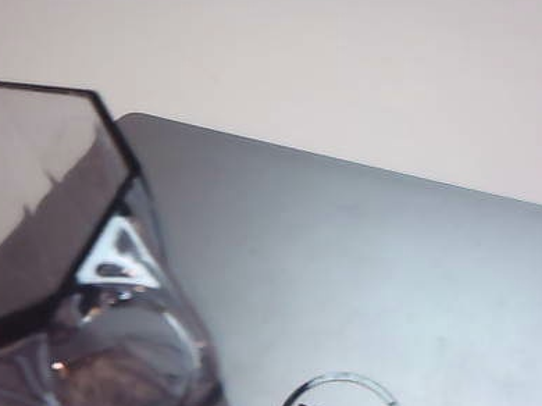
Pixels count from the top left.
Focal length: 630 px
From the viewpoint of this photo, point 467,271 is 22.3 centimetres away.
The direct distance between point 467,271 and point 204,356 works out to 9.8 centimetres.
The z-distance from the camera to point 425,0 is 38.9 centimetres.
